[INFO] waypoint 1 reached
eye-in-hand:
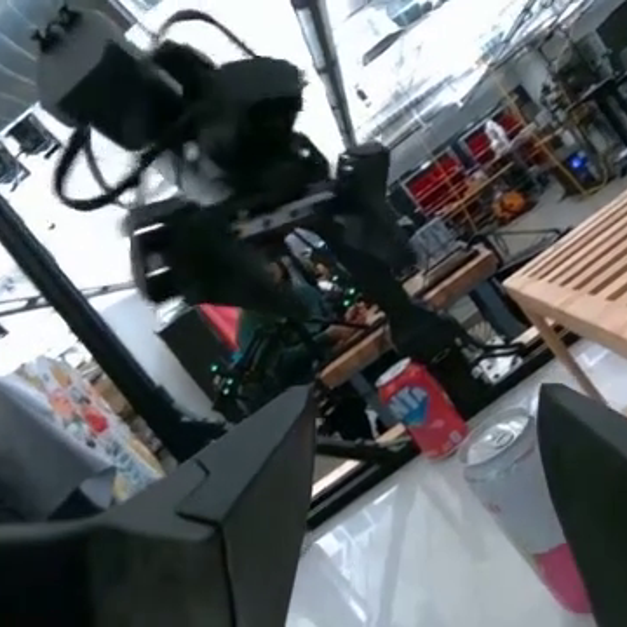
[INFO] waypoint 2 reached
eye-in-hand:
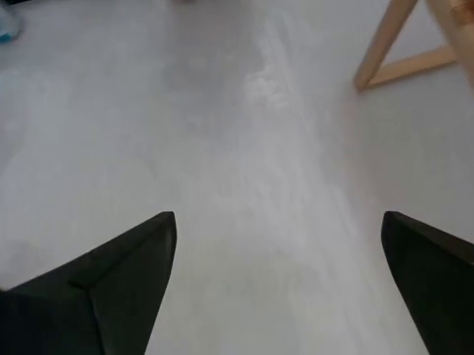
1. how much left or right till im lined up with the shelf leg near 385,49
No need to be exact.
right: 12 cm
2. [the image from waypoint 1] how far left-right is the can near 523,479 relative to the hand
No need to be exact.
right: 7 cm
